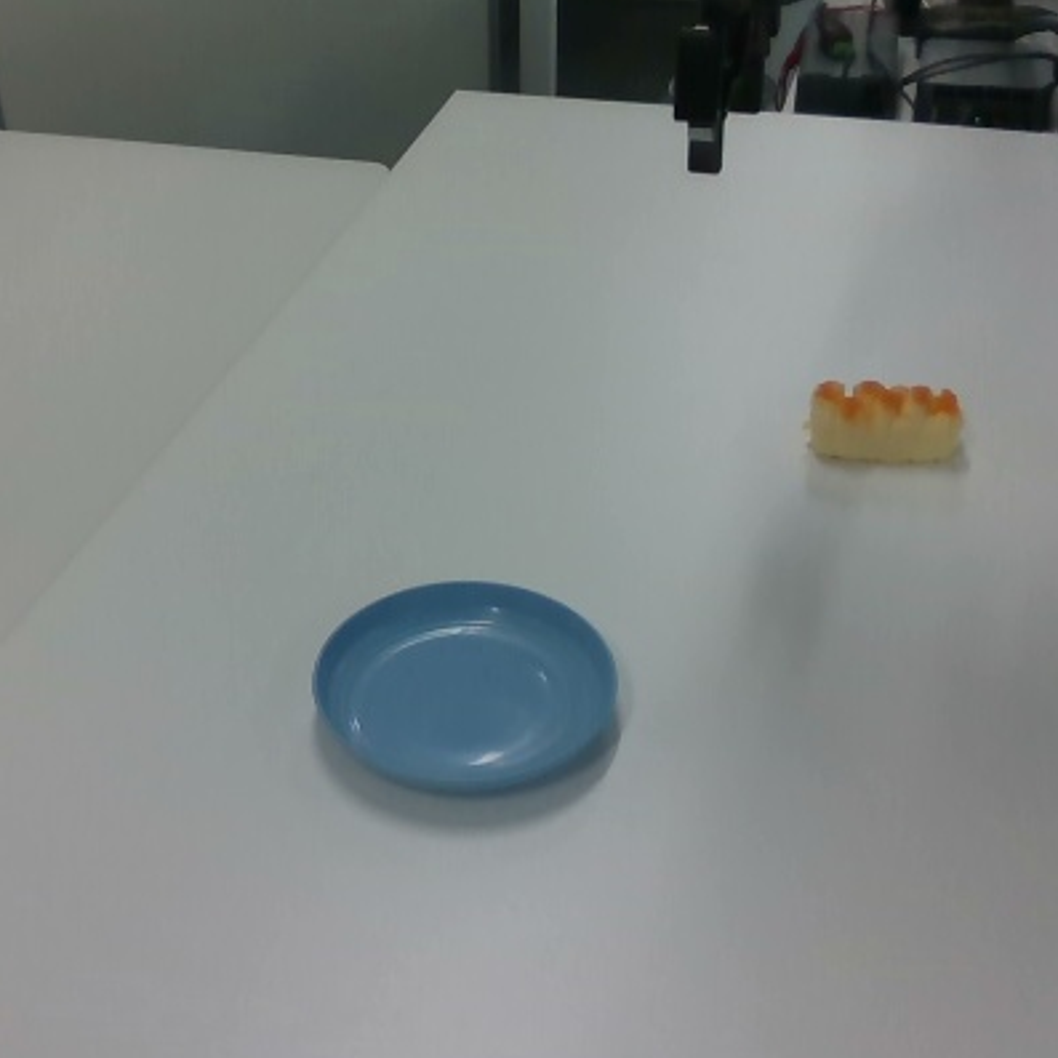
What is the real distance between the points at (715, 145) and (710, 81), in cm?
5.8
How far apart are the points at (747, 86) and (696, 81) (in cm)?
12.7
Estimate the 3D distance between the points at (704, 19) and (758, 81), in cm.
11.1
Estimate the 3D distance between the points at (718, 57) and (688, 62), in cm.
1.8
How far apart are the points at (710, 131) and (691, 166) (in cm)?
2.9
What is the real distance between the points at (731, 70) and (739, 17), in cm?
3.3
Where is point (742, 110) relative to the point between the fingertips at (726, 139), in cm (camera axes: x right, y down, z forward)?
1.8, -2.7, 2.9
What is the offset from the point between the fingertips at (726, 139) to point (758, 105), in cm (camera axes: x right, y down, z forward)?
2.7, -2.9, 2.1
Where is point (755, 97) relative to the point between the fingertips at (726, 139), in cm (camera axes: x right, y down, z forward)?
2.4, -3.4, 1.8
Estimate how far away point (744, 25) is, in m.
1.02
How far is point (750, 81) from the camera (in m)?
1.11
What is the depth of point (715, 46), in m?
0.99
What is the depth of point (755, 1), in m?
1.04
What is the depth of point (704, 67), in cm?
99.9
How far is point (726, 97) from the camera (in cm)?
103.1
